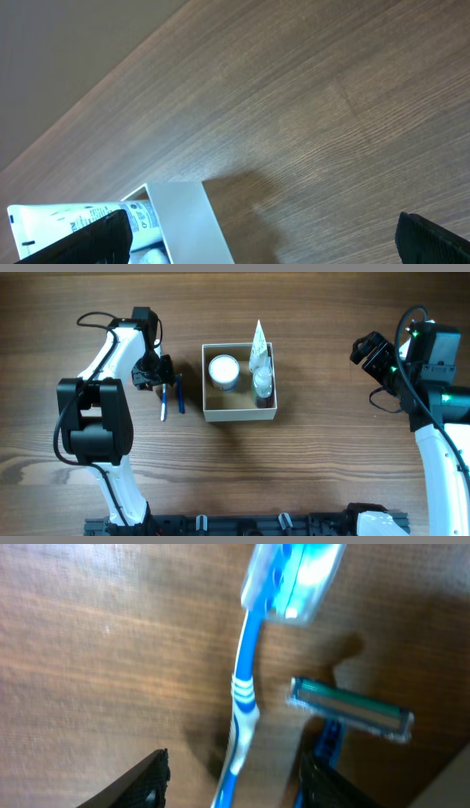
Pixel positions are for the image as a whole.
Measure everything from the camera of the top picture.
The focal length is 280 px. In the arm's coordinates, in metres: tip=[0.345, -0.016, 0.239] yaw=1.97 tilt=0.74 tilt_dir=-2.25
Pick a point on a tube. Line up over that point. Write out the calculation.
Tube: pixel (69, 220)
Where the gripper would land: (357, 195)
Error right in the image ≈ -0.236 m
Error up in the image ≈ -0.023 m
Image right, in the arm's axes = (cos(yaw), sin(yaw)) = (cos(1.97), sin(1.97)) = (-0.389, 0.921)
Image up, in the arm's axes = (-sin(yaw), cos(yaw)) = (-0.921, -0.389)
Move = error right × image right + error up × image up = -0.236 × (-0.389, 0.921) + (-0.023) × (-0.921, -0.389) = (0.113, -0.208) m
New position = tip + move = (0.345, -0.016) + (0.113, -0.208) = (0.458, -0.224) m
Length of the move = √(0.113² + (-0.208)²) = 0.237 m
Lined up before moving (within 0.02 m)? 0.237 ≥ 0.02, so no
